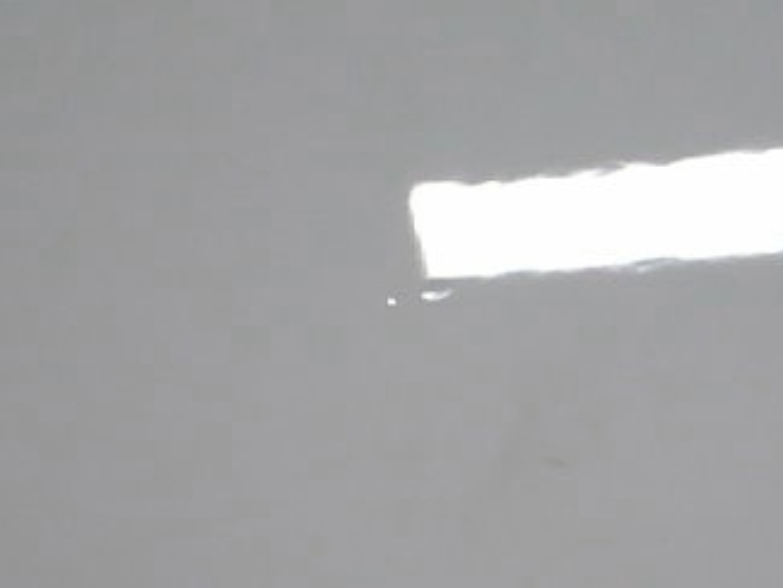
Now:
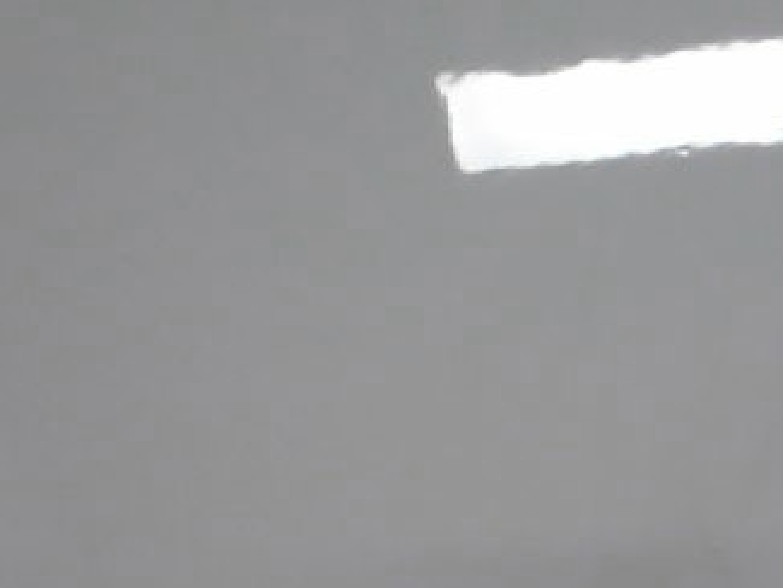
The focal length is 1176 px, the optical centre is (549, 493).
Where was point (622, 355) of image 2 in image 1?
[549, 142]
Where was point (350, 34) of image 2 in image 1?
out of view
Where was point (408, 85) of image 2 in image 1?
out of view
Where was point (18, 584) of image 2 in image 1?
out of view
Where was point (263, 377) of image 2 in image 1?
[152, 170]
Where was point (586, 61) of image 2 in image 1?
out of view
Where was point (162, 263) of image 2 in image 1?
[48, 52]
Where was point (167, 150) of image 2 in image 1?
out of view
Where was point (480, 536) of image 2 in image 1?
[387, 337]
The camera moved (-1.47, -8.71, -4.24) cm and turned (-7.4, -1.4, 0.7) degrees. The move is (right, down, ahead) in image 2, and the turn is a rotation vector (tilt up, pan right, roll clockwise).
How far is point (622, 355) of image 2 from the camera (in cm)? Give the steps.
In image 1: (549, 142)
Lens distortion: small
Corrected for the turn = (549, 142) rotated by (7.4, 1.4, -0.7) degrees = (573, -31)
Parallax in y = -31 - 355 = -386 px
Pixels from centre = -31 - 493 = -524 px
Depth = (focal length * move down - pixels from centre * move ahead) / parallax = (1176 * (-8.71) - (-524) * (-4.24)) / (-386) = (-10242.96 - 2221.76) / (-386) = -12464.72 / (-386) = 32.3 cm
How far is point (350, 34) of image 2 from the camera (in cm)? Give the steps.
In image 1: out of view, so can't triangulate
Estimated depth: about 33.2 cm
